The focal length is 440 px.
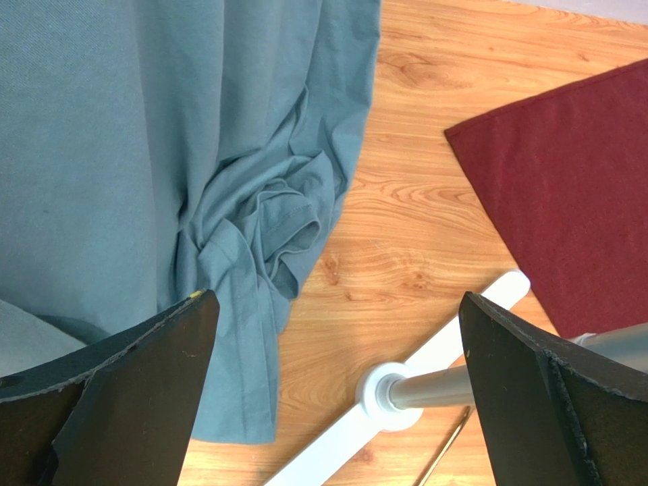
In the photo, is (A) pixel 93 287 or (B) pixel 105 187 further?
(A) pixel 93 287

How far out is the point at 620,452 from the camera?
2.46 inches

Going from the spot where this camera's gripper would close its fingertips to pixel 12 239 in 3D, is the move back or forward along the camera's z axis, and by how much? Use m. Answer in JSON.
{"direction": "forward", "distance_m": 0.033}

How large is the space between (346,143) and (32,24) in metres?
0.327

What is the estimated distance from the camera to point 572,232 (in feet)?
1.643

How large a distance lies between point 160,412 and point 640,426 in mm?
95

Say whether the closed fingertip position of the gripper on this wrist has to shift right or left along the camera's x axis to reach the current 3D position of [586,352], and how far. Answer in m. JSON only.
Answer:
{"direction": "right", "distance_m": 0.052}

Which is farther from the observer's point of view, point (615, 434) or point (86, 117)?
point (86, 117)

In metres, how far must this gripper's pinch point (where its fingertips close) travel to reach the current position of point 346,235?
0.303

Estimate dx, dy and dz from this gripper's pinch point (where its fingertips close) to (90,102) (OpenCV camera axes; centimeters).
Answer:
(-9.6, -7.5, 2.5)

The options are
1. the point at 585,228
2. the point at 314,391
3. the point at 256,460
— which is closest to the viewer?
the point at 256,460

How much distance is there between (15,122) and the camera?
0.157 metres

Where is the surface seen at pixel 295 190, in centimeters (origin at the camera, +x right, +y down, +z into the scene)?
(-2.6, -4.9, 41.0)

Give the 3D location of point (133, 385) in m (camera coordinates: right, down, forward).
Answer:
(-0.039, 0.029, 0.091)

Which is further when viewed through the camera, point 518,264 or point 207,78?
point 518,264

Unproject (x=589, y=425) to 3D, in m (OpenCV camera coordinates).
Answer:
(0.044, 0.030, 0.070)

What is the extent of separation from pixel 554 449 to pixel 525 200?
473 mm

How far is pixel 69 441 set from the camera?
70 mm

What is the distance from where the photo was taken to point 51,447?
6.6cm

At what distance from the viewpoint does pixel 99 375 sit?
80 millimetres

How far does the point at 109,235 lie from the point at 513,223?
0.420 meters

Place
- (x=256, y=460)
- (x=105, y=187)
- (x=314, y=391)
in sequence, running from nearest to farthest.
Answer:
(x=105, y=187), (x=256, y=460), (x=314, y=391)

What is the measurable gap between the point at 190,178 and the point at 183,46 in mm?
99

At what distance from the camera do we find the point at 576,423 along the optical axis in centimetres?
7.4

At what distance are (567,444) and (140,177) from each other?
0.673ft

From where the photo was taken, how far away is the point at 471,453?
0.393m

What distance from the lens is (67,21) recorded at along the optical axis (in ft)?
0.500
